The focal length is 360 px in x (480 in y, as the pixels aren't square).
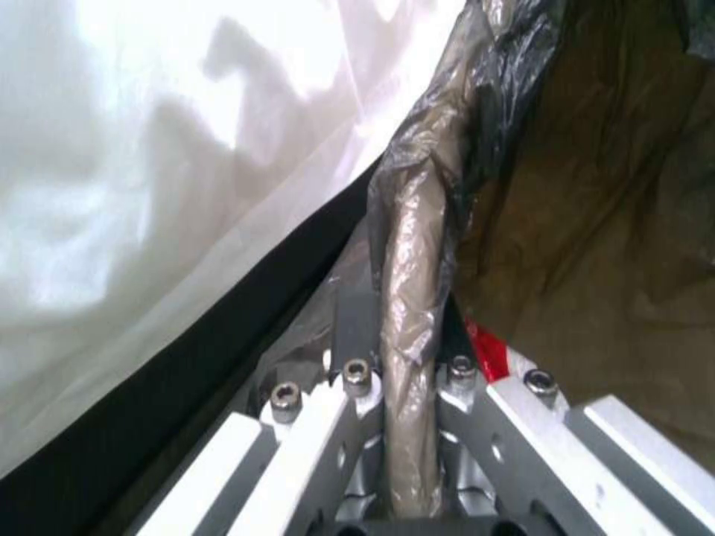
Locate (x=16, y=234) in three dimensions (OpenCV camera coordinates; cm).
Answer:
(-15.2, -1.2, 16.0)

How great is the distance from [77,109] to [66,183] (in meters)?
0.027

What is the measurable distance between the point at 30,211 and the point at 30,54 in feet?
0.168

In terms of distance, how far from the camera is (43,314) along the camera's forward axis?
7.70 inches

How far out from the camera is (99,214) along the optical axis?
187 mm

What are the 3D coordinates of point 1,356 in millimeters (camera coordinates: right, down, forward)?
(-191, 35, 192)

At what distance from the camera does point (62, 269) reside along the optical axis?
0.188 m

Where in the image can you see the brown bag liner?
[410,297]

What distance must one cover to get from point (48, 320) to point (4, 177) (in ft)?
0.259

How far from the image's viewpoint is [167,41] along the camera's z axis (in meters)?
0.176

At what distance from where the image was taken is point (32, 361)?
21.0 centimetres

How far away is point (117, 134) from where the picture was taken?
0.573 ft

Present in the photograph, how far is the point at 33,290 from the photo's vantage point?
0.182 m

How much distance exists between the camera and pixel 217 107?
0.212 metres

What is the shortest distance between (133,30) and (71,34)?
2.4cm

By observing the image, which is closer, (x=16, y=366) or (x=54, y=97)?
(x=54, y=97)
